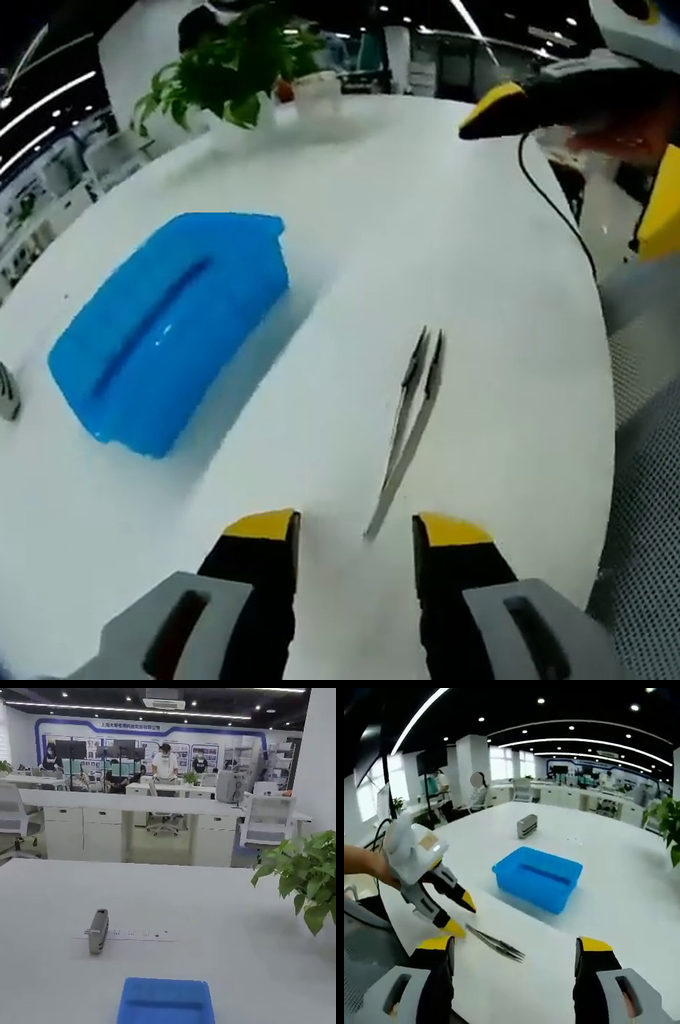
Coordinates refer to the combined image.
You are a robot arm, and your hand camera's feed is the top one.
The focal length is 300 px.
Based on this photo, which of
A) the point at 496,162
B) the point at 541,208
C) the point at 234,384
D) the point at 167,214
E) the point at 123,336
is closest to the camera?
the point at 234,384

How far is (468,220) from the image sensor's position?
0.261m

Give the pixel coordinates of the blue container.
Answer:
(166, 348)

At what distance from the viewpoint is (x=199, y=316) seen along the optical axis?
0.483 ft

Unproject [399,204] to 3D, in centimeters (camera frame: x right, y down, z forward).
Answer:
(6.0, -14.2, 28.4)

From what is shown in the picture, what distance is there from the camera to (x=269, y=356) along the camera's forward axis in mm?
181

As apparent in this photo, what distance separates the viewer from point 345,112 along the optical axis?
69.5cm

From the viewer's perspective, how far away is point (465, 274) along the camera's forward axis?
211 millimetres

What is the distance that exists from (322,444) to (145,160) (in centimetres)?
296.9

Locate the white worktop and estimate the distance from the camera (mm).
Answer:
[499,327], 178 mm

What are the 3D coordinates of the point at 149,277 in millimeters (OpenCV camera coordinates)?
(-158, -55, 209)

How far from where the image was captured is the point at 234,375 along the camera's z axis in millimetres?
175

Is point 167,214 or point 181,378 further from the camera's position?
point 167,214

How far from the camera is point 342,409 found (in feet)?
0.510

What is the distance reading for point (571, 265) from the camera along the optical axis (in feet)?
0.708

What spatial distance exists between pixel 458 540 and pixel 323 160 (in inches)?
18.40

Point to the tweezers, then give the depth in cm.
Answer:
[419, 418], 14.7 cm

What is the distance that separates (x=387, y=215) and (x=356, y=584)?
0.287 m

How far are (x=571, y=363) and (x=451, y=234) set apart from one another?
5.97 inches
